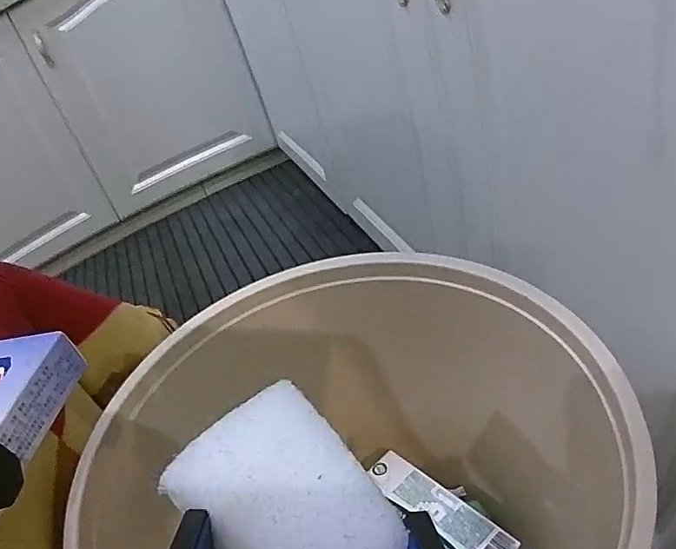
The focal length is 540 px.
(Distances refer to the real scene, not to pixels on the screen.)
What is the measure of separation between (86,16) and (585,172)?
45.41 inches

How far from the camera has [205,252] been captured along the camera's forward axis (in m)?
1.221

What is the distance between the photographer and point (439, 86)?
50.4cm

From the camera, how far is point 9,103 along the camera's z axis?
3.517 feet

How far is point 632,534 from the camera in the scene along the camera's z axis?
0.154 metres

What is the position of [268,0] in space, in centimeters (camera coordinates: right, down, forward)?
(-11.2, -50.0, 87.1)

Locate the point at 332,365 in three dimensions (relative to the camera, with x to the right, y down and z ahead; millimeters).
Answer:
(-4, 58, 341)

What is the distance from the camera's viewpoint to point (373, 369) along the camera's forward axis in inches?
13.55

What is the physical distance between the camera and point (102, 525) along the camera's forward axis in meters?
0.222

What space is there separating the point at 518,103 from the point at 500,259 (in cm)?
19.5

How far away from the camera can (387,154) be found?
2.396 feet

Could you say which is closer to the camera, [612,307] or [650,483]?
[650,483]

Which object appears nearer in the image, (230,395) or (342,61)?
(230,395)

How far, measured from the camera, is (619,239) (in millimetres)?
352

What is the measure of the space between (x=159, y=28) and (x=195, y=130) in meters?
0.295

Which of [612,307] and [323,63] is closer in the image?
[612,307]

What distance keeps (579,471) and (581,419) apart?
2.9 centimetres

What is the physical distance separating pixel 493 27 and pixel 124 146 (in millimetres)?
1106

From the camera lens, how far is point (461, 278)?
0.924 ft

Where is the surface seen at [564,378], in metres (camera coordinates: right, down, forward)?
(0.111, 0.046, 0.242)

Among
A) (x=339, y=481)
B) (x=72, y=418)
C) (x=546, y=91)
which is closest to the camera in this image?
(x=339, y=481)

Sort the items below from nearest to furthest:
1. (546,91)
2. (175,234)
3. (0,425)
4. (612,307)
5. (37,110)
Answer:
(0,425), (546,91), (612,307), (37,110), (175,234)

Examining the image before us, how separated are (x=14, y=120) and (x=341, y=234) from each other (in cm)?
83.9
